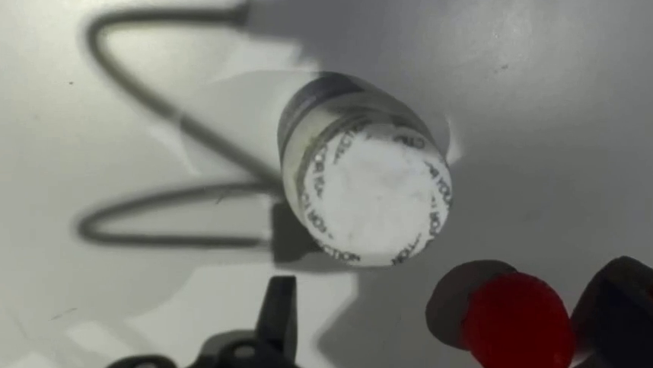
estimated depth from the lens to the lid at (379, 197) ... 0.145 meters
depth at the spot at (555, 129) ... 0.231 meters
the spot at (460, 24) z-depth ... 0.214 meters
